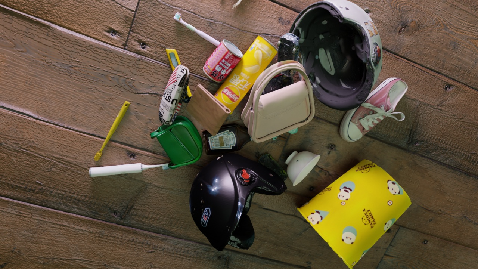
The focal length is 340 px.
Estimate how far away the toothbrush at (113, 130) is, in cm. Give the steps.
Opposite edges: (128, 101), (95, 161)
Physical span across the view ≈ 18.6 cm
Span in pixels = sqrt((128 - 95)^2 + (161 - 101)^2) = 68 px
Distance from the camera = focal length * physical span / span in pixels = 340 * 18.6 / 68 = 93.0 cm
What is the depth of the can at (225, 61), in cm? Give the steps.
Opposite edges: (235, 45), (209, 78)
Physical span across the view ≈ 10.9 cm
Span in pixels = sqrt((235 - 209)^2 + (78 - 45)^2) = 42 px
Distance from the camera = focal length * physical span / span in pixels = 340 * 10.9 / 42 = 88.2 cm
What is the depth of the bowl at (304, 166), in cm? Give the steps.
Opposite edges: (319, 155), (292, 185)
Physical span across the view ≈ 11.9 cm
Span in pixels = sqrt((319 - 292)^2 + (185 - 155)^2) = 40 px
Distance from the camera = focal length * physical span / span in pixels = 340 * 11.9 / 40 = 101.2 cm
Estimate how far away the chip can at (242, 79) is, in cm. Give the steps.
Opposite edges: (270, 42), (223, 104)
Physical span across the view ≈ 20.8 cm
Span in pixels = sqrt((270 - 223)^2 + (104 - 42)^2) = 78 px
Distance from the camera = focal length * physical span / span in pixels = 340 * 20.8 / 78 = 90.7 cm
